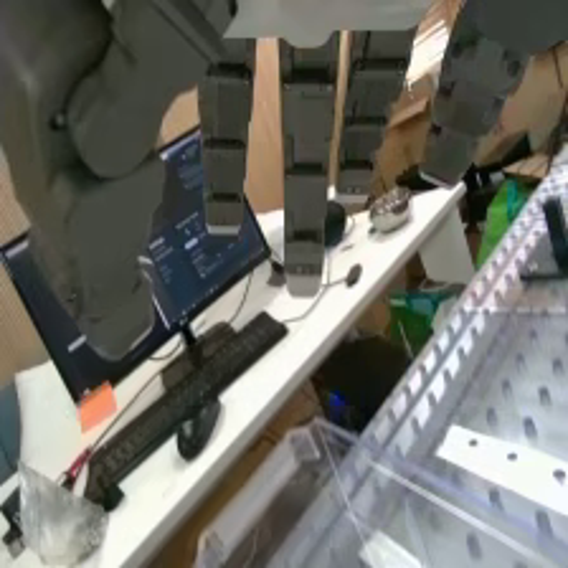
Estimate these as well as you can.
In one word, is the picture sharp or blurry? Blurry
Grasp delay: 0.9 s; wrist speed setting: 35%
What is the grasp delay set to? The grasp delay is 0.9 s.
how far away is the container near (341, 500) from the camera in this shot 23.6 cm
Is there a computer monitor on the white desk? Yes, a monitor is standing on the white desk.
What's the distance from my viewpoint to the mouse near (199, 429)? 57.5 cm
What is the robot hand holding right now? Nothing that can be seen
